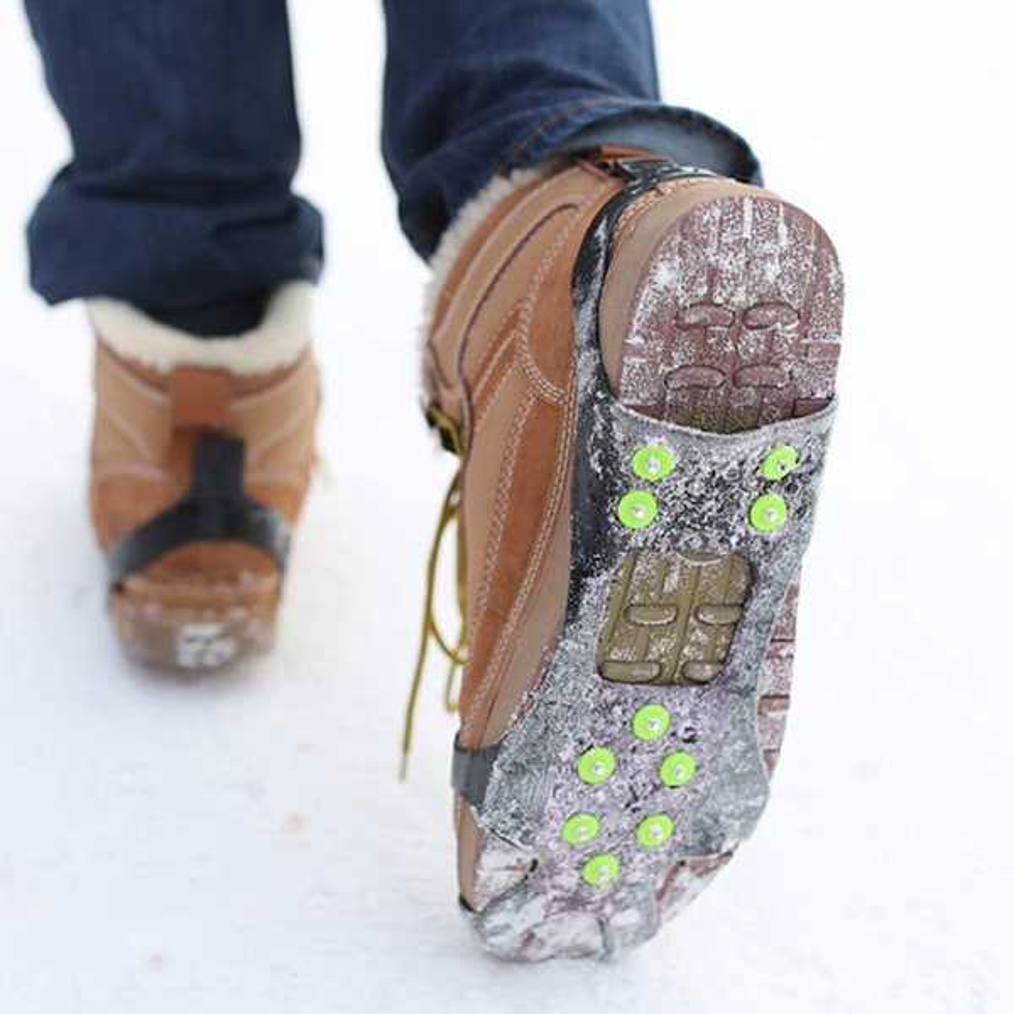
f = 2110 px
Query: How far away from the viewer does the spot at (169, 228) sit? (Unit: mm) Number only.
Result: 921
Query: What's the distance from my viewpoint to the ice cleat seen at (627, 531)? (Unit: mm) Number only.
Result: 683
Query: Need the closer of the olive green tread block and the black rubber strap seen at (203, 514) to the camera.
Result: olive green tread block
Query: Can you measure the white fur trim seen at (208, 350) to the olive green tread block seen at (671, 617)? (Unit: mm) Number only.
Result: 329
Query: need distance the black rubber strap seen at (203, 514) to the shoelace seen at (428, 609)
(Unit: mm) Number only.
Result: 148
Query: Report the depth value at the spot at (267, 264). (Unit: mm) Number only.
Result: 958
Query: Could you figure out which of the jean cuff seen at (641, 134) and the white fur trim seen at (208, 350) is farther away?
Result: white fur trim
